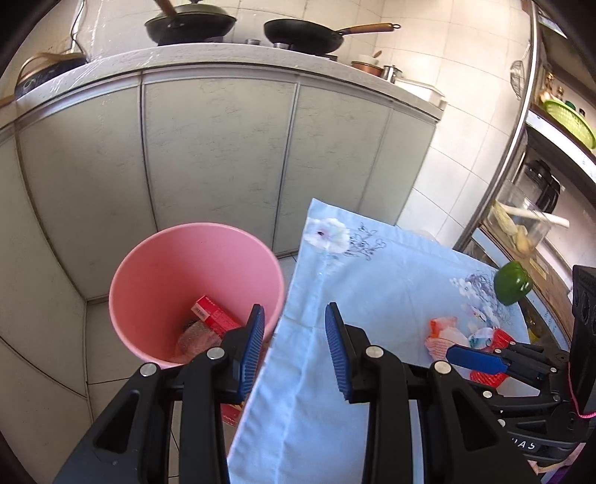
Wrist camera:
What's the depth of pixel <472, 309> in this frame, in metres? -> Around 0.315 m.
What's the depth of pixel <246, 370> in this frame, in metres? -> Around 0.075 m.
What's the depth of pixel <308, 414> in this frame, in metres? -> Around 0.186 m.
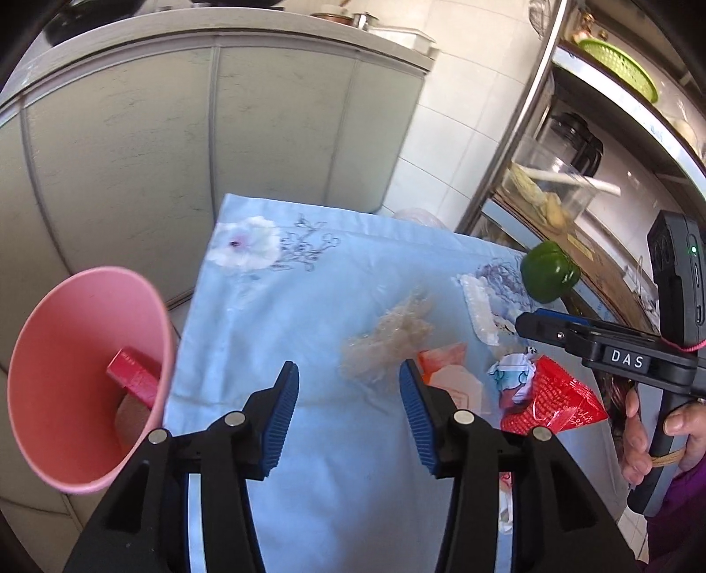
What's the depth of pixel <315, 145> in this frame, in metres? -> Around 0.690 m.
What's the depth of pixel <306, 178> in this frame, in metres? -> Around 0.763 m.
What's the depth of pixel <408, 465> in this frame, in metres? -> Around 0.175 m.
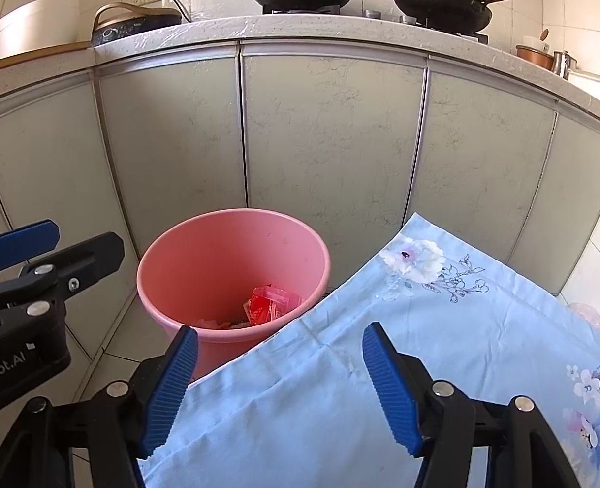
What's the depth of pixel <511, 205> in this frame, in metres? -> Around 0.693 m.
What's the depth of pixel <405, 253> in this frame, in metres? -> Around 0.374 m.
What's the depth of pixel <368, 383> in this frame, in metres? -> Around 0.233 m.
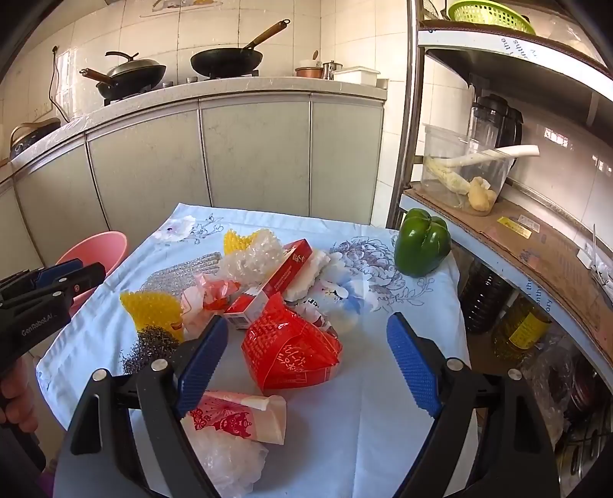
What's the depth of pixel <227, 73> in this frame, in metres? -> Around 0.717 m.
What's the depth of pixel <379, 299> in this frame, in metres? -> Around 0.278 m.
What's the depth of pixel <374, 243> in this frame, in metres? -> Around 0.364 m.
